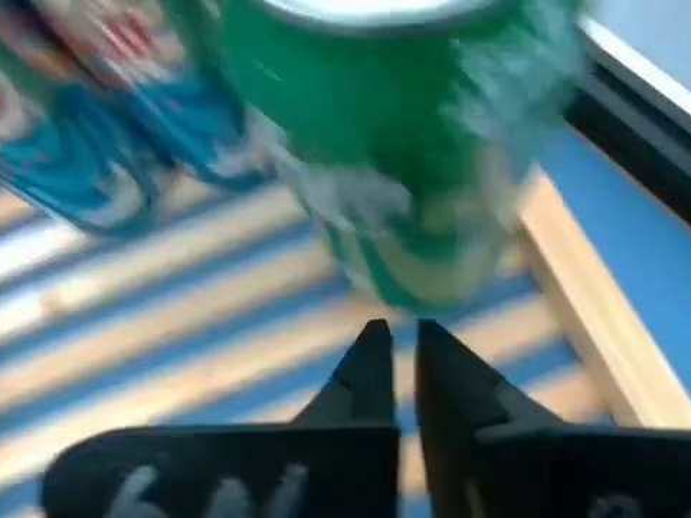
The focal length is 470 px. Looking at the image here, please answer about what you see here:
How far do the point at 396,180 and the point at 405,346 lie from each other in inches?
1.50

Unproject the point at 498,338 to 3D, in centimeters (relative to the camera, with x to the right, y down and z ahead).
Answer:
(5.3, 2.8, 16.0)

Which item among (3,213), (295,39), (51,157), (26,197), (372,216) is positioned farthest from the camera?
(3,213)

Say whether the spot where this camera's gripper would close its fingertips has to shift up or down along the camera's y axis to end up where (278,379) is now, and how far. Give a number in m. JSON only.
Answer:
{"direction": "down", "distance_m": 0.024}

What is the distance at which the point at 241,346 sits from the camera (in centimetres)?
17.4

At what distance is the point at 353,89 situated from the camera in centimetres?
6.7

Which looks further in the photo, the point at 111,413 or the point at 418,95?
the point at 111,413

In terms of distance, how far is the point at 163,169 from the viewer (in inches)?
7.57

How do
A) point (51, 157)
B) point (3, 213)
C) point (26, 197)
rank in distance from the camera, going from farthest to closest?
point (3, 213) > point (26, 197) > point (51, 157)

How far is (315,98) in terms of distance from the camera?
0.070 m

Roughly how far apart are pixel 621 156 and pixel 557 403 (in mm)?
99

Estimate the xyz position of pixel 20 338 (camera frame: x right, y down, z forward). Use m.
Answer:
(-0.129, 0.032, 0.189)

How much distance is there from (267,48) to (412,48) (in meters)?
0.022

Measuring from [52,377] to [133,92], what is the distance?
11.2cm

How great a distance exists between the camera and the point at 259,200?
192 millimetres

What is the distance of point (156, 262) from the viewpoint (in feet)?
0.625

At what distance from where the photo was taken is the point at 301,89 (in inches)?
2.76

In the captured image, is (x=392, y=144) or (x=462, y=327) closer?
(x=392, y=144)

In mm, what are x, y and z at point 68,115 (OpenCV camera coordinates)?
(-85, -44, 146)

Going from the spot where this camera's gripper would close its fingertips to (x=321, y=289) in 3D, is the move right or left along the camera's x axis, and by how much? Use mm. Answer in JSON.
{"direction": "left", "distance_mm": 23}

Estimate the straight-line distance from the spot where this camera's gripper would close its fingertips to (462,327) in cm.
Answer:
6.1

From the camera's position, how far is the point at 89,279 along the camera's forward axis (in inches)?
7.57

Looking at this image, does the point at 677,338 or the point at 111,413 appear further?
the point at 111,413

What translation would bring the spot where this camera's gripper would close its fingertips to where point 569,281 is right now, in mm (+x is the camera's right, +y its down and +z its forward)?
(60, -12, 44)

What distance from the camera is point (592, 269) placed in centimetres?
15.1

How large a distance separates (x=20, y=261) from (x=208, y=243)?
0.268ft
